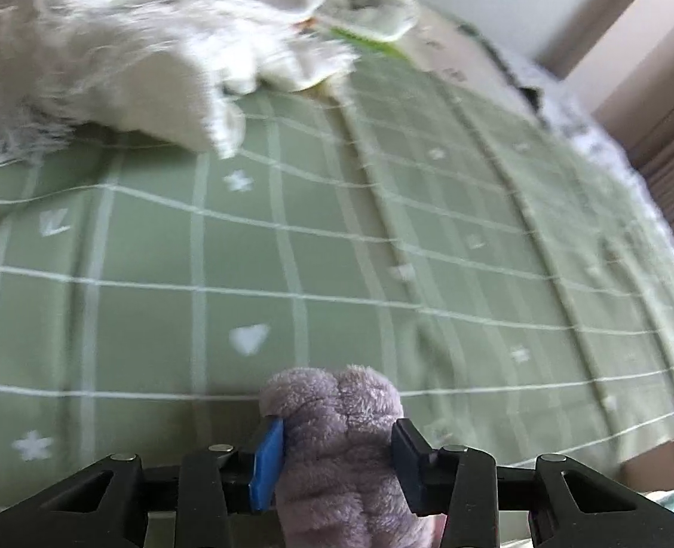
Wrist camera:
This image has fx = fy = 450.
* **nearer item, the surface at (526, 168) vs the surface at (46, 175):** surface at (46, 175)
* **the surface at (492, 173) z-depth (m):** 0.44
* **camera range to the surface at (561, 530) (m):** 0.06
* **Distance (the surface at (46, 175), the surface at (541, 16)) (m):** 1.50
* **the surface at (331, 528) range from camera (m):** 0.12
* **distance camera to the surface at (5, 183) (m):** 0.18
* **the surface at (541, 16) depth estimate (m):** 1.17
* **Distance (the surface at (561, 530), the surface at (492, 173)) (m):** 0.43
